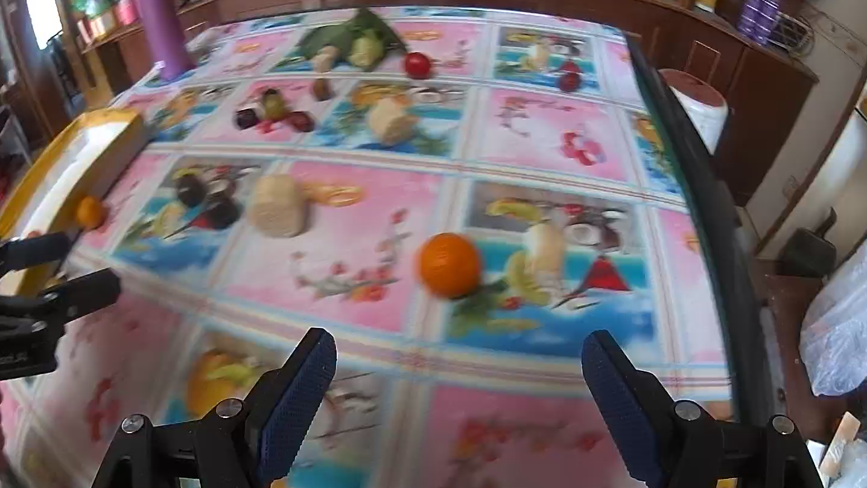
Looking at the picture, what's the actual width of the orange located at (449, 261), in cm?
3.3 centimetres
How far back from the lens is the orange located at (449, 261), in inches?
7.4 inches
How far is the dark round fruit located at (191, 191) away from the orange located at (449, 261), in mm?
219 millimetres
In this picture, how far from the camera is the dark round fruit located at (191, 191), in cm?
24.1 centimetres
